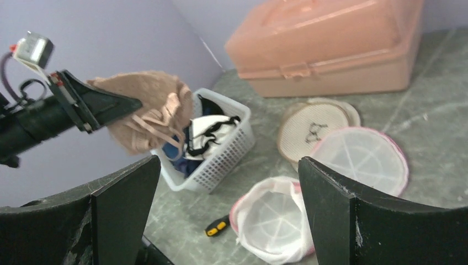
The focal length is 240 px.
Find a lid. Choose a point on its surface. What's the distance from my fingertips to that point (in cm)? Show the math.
Where the fingertips would meet: pixel (229, 161), depth ≈ 14.9 cm
Lid: pixel (296, 35), depth ≈ 49.2 cm
Ahead = object depth - fingertip depth = 49.2 - 14.9 = 34.3 cm
Right of the fingertips ≈ 12.6 cm
Down from the fingertips ≈ -21.6 cm
Straight-line distance = √(ahead² + right² + down²) = √(34.3² + 12.6² + (-21.6)²) = 42.4 cm
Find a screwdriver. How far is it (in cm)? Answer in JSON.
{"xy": [221, 223], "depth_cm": 51.2}
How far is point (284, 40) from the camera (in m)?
0.516
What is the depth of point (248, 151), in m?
0.638
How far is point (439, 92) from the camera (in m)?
0.444
